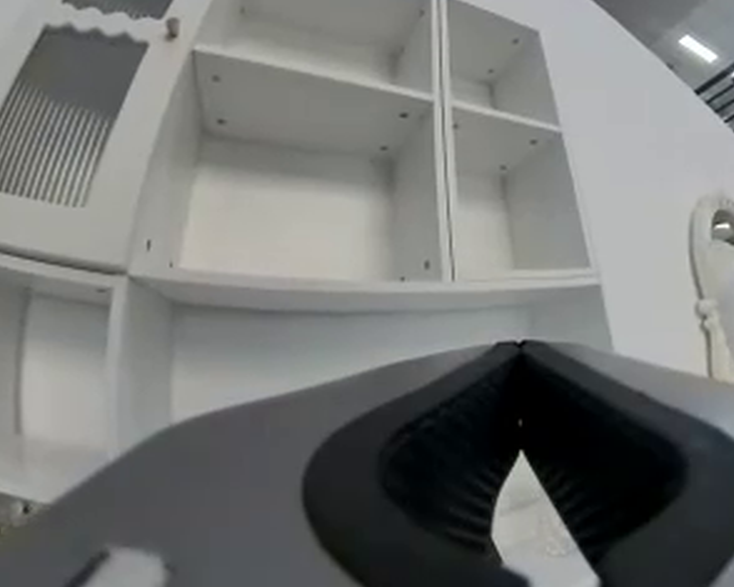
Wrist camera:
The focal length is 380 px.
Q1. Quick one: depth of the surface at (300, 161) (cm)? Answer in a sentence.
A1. The photo places the surface at (300, 161) at a depth of 75.7 cm.

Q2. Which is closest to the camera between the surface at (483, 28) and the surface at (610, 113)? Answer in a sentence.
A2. Depth-wise, of the surface at (483, 28) and the surface at (610, 113), the nearer is the surface at (483, 28).

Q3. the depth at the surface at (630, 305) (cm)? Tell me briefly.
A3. The surface at (630, 305) sits 88.7 cm from the camera.

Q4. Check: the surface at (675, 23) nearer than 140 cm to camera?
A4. no

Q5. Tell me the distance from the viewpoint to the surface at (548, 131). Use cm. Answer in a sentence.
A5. Judging by eye, the surface at (548, 131) is 63.0 cm from the camera.

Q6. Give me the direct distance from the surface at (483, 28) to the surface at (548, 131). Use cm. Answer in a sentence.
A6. The surface at (548, 131) lies at a distance from the surface at (483, 28) of about 32.0 cm.

